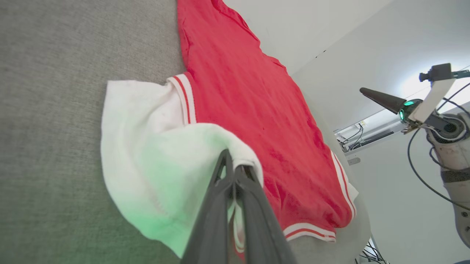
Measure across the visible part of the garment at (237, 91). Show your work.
Physical span ≈ 39.9 cm
Edge pixels: (177, 13), (342, 226)
Span in pixels = √((342 − 177)² + (226 − 13)²) = 269 px
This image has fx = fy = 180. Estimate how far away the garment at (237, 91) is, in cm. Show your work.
Distance from the camera = focal length × physical span ÷ span in pixels = 180 × 39.9 ÷ 269 = 26.7 cm
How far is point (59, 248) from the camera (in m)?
0.09
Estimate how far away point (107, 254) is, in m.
0.10
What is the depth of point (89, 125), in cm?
11.5
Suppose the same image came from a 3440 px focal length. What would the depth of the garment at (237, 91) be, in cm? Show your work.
Distance from the camera = focal length × physical span ÷ span in pixels = 3440 × 39.9 ÷ 269 = 510.2 cm
